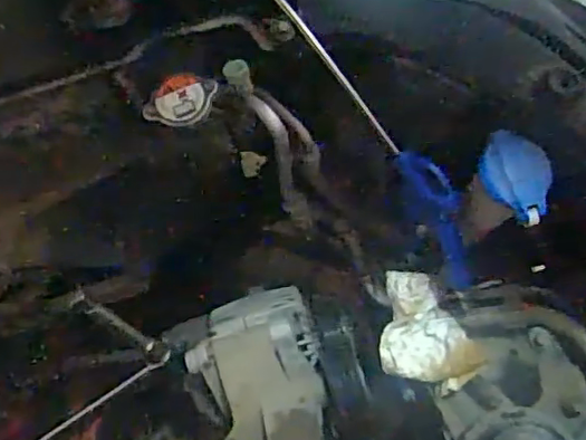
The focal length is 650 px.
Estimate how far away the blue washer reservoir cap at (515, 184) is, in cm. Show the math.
Edges: (518, 135), (519, 222)
Real size ≈ 6.2 cm
Size in the image = √((519 − 518)² + (222 − 135)²) = 87 px
Distance from the camera = focal length × real size ÷ size in the image = 650 × 6.2 ÷ 87 = 46.3 cm
